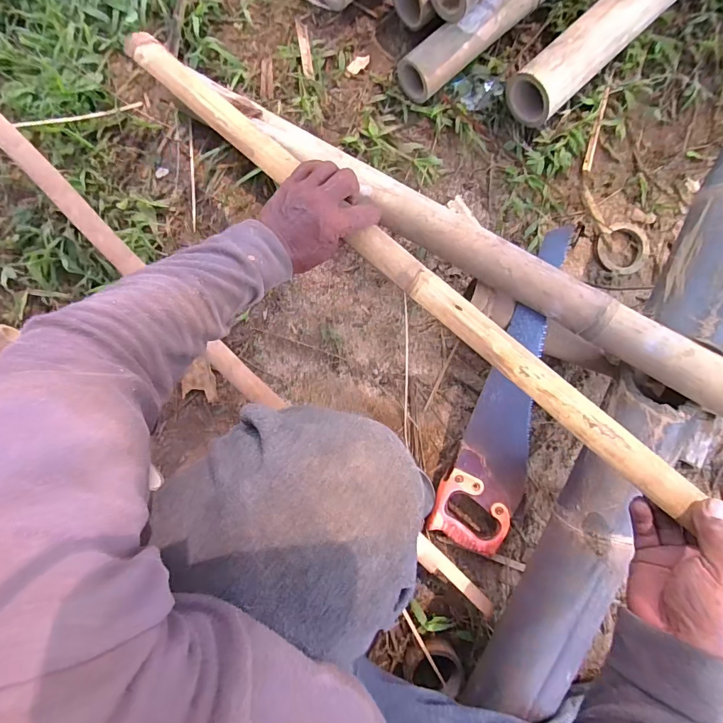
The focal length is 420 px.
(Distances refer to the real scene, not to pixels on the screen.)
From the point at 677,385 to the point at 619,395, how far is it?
5.9 cm

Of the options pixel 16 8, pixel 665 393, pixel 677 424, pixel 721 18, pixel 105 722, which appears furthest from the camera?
pixel 721 18

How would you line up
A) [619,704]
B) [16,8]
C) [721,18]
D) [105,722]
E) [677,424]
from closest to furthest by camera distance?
[105,722]
[619,704]
[677,424]
[16,8]
[721,18]

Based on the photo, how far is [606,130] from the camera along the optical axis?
2.215 ft

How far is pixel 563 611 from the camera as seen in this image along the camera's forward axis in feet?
1.642

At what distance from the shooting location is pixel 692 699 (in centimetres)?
28.9

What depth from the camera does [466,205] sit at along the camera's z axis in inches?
25.80

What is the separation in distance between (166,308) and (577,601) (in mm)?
551

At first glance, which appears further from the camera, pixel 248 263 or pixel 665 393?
pixel 665 393

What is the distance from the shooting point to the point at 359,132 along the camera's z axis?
642 mm

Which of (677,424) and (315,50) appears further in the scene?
(315,50)

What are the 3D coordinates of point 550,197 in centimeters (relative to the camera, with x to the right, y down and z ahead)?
(30.2, -26.1, 66.9)

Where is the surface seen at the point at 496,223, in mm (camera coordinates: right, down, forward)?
(214, -219, 664)

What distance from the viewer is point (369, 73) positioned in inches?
25.89

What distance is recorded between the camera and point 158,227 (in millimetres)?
619

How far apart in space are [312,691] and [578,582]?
17.49 inches

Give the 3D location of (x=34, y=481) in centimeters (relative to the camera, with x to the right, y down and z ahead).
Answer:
(-11.4, 4.2, 14.4)

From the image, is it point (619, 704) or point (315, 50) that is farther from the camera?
point (315, 50)

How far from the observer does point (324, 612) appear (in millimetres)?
183

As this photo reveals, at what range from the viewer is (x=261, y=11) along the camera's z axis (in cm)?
64.9

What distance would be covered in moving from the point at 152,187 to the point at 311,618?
654mm

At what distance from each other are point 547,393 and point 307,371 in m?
0.351

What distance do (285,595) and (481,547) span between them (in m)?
0.499
